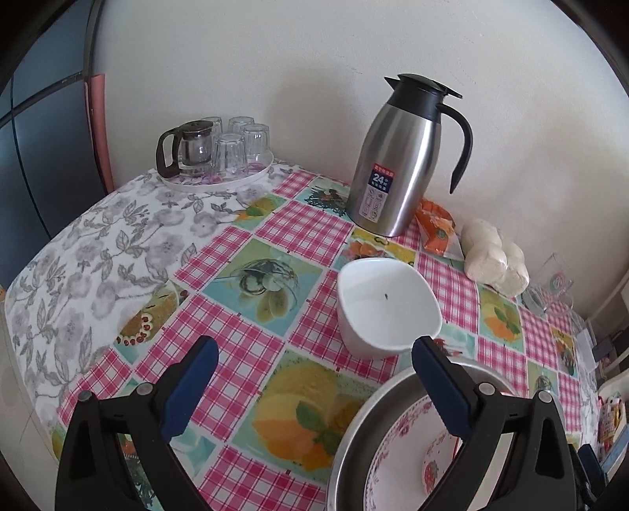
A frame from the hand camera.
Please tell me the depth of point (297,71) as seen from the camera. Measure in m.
Point (297,71) sits about 0.407 m away.
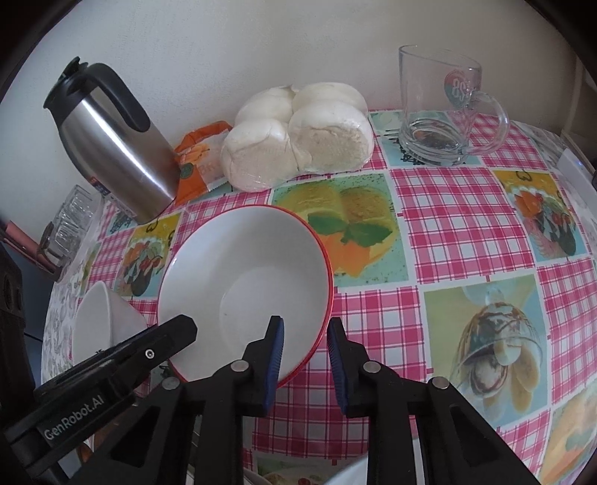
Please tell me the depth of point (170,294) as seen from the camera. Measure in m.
Point (170,294) sits about 0.139 m away.
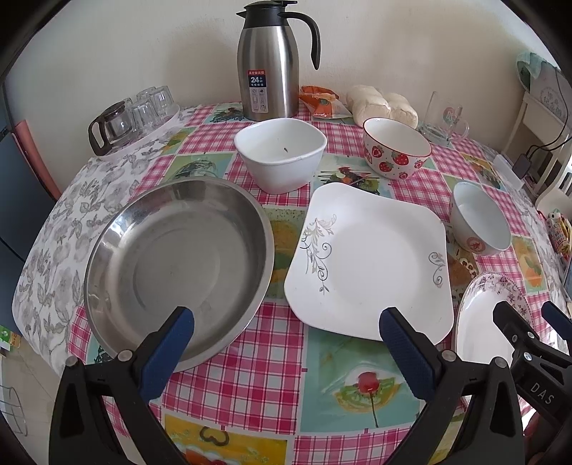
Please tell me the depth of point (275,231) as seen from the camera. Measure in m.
Point (275,231) sits about 0.253 m away.
